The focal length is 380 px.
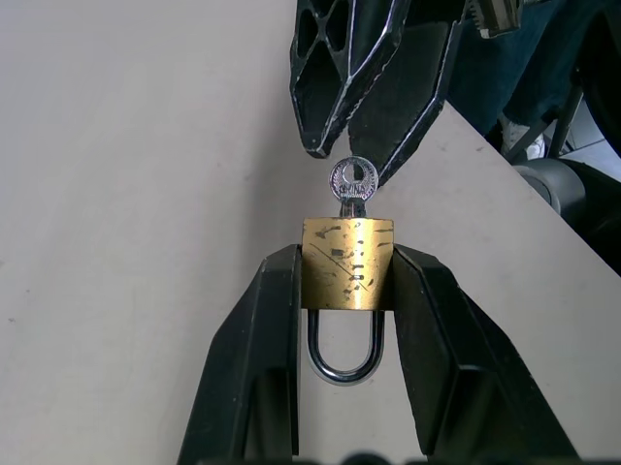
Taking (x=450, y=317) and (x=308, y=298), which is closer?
(x=450, y=317)

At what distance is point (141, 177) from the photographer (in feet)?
0.767

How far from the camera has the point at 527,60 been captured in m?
0.603

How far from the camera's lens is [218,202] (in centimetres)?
22.7

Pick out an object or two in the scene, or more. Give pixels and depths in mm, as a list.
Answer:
- brass padlock (346, 263): 87 mm
- silver key (350, 182): 97 mm

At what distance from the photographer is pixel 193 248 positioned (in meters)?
0.212

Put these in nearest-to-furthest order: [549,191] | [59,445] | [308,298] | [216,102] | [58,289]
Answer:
[308,298] < [59,445] < [58,289] < [216,102] < [549,191]

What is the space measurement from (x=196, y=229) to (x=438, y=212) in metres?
0.139

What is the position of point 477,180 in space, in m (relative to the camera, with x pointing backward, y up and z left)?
(-0.236, 0.033, -0.103)

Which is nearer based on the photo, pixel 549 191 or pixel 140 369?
pixel 140 369

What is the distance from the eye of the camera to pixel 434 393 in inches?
2.60

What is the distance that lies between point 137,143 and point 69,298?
0.106 meters

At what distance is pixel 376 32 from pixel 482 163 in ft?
0.630

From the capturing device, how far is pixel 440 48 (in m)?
0.094

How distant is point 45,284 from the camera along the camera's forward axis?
0.651 feet

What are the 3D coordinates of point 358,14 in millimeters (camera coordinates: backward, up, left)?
(-76, 44, -9)

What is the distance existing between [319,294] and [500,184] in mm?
190

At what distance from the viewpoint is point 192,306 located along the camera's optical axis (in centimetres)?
19.6
